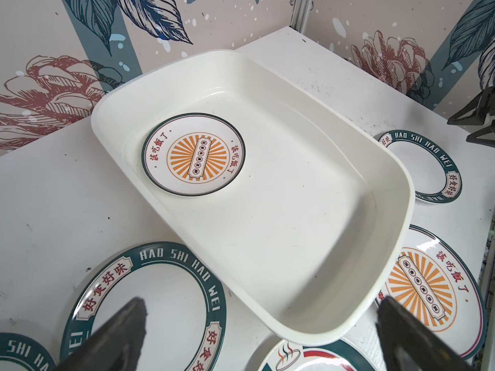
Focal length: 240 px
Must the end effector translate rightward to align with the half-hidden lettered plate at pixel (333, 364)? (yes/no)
yes
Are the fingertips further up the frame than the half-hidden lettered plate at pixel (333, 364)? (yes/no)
yes
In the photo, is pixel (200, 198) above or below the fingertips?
above
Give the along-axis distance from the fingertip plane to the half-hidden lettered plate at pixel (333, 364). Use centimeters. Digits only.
10.1
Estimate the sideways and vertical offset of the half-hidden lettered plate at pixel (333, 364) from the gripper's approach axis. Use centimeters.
right 9.3 and down 24.5
